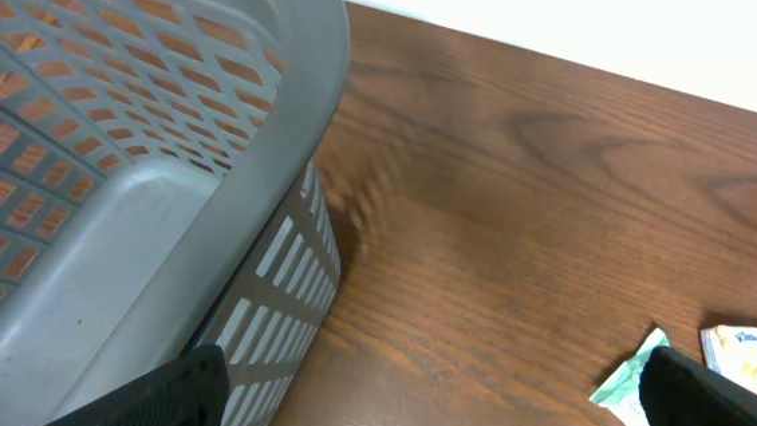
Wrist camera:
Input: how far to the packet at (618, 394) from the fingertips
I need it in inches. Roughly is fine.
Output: Approximately 13 inches.
